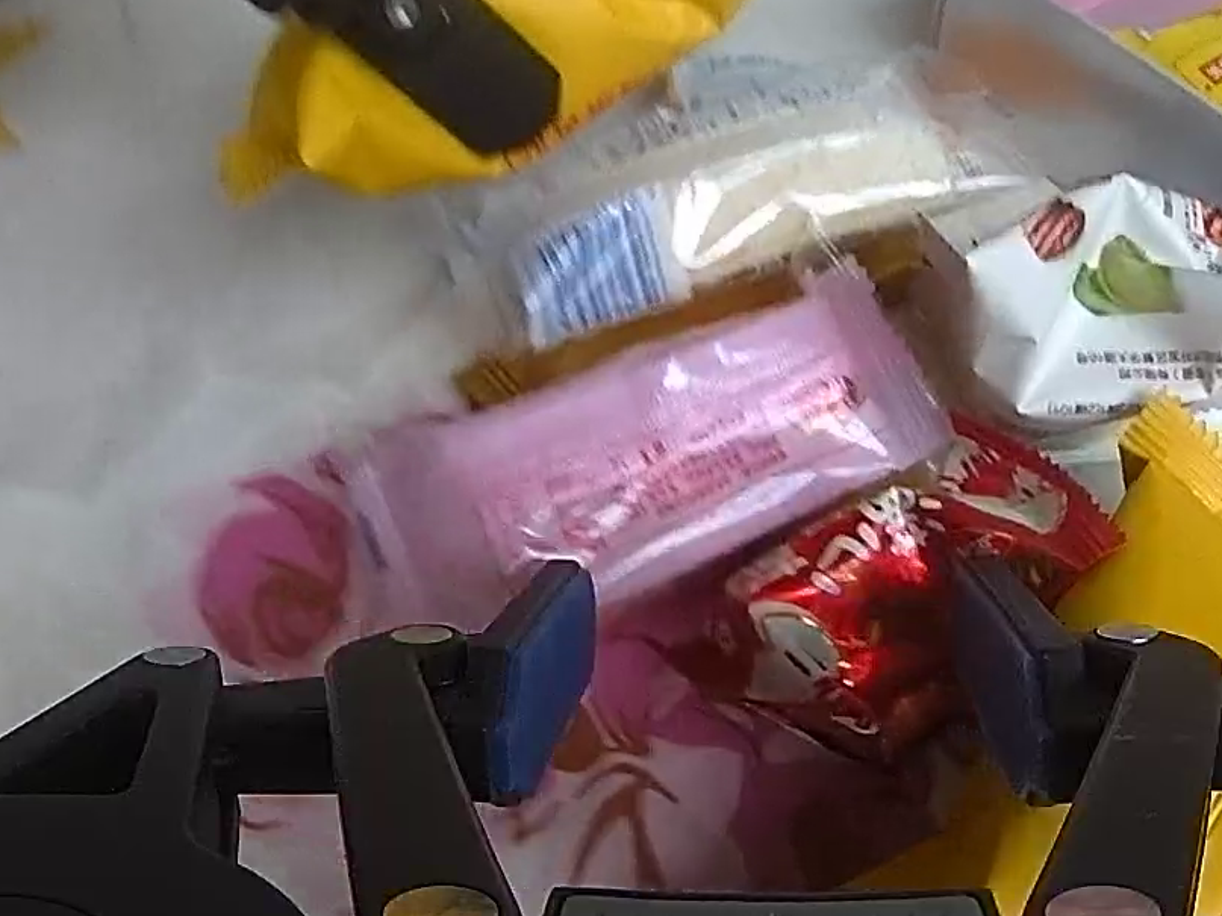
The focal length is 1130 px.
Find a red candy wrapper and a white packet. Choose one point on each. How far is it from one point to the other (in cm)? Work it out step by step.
Red candy wrapper: pixel (827, 629), depth ≈ 15.9 cm
White packet: pixel (1121, 294), depth ≈ 18.6 cm
Gap across the image ≈ 7.1 cm
Depth gap = 18.6 − 15.9 = 2.7 cm
Straight-line distance = √(gap across the image² + depth gap²) = √(7.1² + 2.7²) = 7.6 cm
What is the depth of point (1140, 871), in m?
0.060
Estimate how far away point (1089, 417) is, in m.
0.180
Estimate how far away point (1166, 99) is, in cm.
23.6
